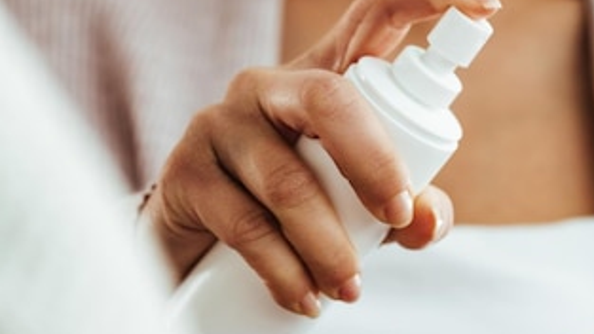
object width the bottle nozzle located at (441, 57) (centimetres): 1.8
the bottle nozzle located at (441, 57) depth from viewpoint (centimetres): 65.2
